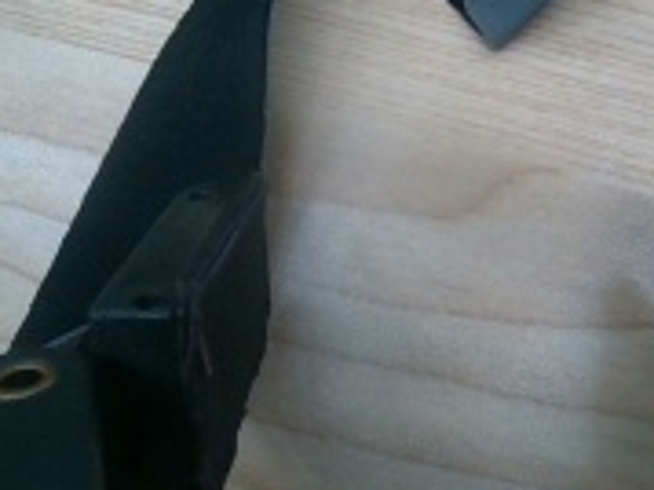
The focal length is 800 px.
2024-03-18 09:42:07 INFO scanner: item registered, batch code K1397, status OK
How far back from the lens is the spot at pixel x=158, y=199 in centimeters? Return JSON.
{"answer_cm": 9.9}
Tell me how far into the scene the spot at pixel x=206, y=111 sits, measured from the camera. (in centimeters) Return JSON.
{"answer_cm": 10.3}
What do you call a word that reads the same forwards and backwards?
A palindrome
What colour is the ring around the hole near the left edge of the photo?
The ring is a brassy gold colour.
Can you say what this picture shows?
A blurry close-up shows a dark, angular object with a metal-ringed hole on the left, against a pale wood-grain surface, with another dark piece at the top.
Estimate the distance that separates the spot at pixel x=421, y=374 and the spot at pixel x=206, y=111. (in centimeters) Return JSON.
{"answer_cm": 4.5}
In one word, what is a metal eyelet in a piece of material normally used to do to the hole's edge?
Reinforce
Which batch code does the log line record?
K1397
